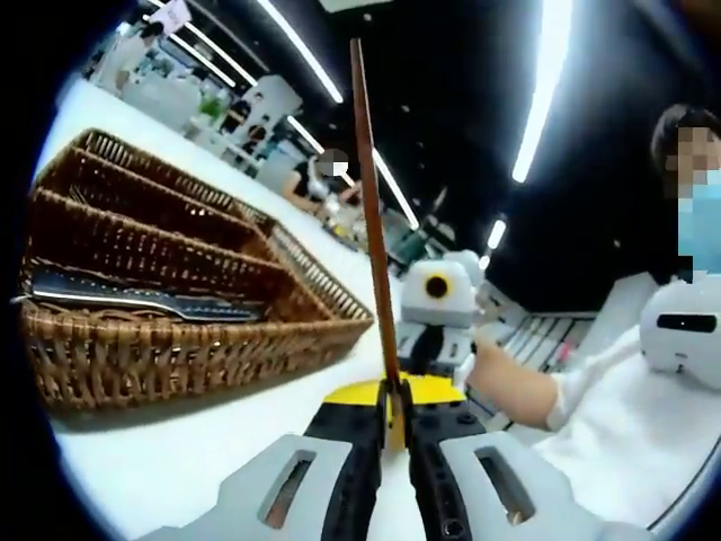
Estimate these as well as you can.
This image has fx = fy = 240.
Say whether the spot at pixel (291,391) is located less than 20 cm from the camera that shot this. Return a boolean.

True

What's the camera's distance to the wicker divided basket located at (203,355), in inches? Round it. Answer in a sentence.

The wicker divided basket located at (203,355) is at a depth of 3 in.

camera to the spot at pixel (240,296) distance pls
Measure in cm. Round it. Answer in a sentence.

The camera sees the spot at pixel (240,296) at a depth of 19 cm.

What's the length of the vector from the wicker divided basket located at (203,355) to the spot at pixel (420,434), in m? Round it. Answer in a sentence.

The distance separating the wicker divided basket located at (203,355) and the spot at pixel (420,434) is roughly 0.09 m.

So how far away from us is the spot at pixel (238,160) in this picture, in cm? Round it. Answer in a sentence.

The z-distance from the camera to the spot at pixel (238,160) is 248 cm.

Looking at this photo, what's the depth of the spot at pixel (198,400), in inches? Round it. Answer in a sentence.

The camera sees the spot at pixel (198,400) at a depth of 3 in.

